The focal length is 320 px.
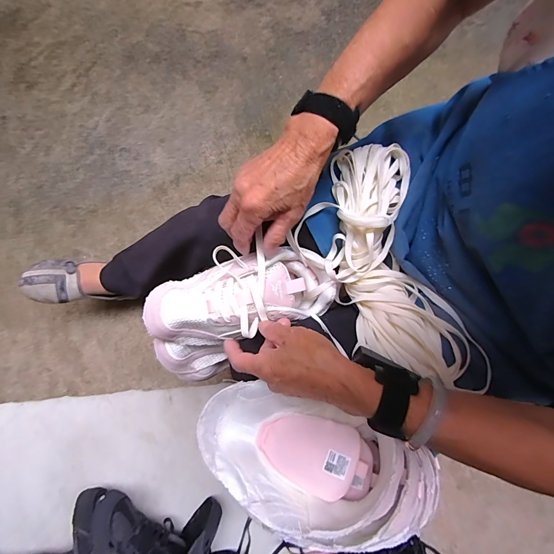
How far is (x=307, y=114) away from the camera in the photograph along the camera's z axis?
30.1 cm

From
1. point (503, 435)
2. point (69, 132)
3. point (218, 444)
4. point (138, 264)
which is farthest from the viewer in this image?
point (69, 132)

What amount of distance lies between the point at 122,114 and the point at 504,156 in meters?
0.883

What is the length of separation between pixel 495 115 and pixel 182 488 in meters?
0.805

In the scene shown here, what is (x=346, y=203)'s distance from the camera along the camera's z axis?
380 mm

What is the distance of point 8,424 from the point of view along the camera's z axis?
0.698m

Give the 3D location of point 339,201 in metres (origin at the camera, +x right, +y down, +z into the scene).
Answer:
(0.074, -0.089, 0.382)

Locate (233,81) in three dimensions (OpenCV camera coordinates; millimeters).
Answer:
(-114, -514, 855)

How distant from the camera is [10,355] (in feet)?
2.408

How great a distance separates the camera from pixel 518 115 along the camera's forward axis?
238 mm

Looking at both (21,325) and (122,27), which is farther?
(122,27)

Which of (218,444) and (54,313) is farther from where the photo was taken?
(54,313)

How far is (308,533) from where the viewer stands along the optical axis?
30.6cm

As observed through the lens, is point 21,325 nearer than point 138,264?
No

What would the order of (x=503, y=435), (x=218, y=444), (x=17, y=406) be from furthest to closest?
(x=17, y=406) → (x=218, y=444) → (x=503, y=435)

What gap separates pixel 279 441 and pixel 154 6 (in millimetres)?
1139

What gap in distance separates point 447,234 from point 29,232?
35.38 inches

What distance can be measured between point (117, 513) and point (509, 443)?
62.9 cm

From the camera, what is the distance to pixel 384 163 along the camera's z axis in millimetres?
380

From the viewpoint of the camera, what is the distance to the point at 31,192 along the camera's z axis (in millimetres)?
800

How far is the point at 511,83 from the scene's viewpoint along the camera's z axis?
0.257m

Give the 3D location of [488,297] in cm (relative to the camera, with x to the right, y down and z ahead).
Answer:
(21.4, 2.1, 32.8)

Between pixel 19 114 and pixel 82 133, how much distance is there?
0.177 meters
